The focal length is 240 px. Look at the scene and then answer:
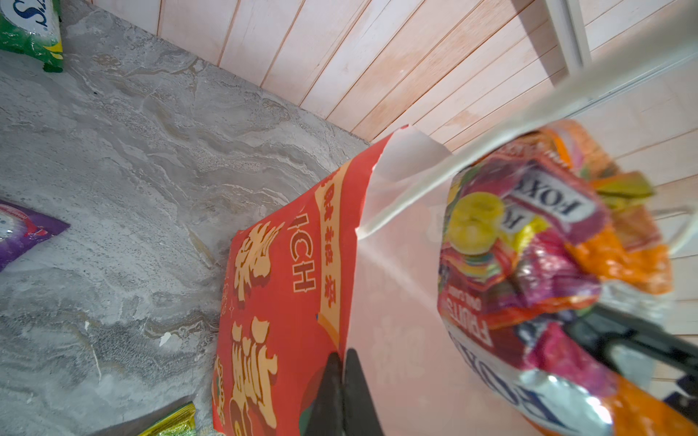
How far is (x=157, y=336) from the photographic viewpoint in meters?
0.248

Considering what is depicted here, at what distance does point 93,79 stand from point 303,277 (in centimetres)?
35.5

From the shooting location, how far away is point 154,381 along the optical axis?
237 mm

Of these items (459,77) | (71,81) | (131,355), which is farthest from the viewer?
(459,77)

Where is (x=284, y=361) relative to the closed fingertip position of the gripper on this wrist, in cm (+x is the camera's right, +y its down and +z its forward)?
(-2.9, 1.5, 3.3)

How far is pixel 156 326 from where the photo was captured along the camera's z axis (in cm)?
25.0

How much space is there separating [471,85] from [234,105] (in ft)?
1.495

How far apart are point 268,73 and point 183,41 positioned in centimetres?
12.1

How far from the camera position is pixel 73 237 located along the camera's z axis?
0.758 ft

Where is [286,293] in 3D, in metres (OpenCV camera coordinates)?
(-0.031, 0.036, 0.135)

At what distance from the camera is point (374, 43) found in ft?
1.293

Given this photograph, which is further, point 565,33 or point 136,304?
point 565,33

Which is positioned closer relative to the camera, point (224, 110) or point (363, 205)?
point (363, 205)

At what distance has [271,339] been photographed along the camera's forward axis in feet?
0.469

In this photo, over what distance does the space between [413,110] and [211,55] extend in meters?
0.393

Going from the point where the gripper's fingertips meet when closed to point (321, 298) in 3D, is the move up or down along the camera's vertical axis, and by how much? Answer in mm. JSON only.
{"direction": "up", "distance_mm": 20}

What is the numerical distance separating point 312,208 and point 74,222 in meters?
0.264

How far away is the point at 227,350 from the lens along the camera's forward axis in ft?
0.714

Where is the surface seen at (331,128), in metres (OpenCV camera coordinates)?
(-0.024, -0.192, 0.524)

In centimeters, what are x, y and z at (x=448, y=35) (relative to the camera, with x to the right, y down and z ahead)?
(17.4, -29.0, 40.0)

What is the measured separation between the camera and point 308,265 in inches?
4.76

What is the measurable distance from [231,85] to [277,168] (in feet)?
0.466

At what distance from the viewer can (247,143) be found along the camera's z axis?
38.2cm

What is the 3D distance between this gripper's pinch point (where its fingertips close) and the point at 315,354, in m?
0.015

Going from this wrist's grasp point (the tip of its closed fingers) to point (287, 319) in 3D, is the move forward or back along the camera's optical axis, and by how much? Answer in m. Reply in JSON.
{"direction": "forward", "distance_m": 0.036}

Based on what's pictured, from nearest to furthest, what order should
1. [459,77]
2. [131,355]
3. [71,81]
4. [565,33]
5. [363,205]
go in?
[363,205] → [131,355] → [71,81] → [565,33] → [459,77]

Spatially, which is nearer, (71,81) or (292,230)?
(292,230)
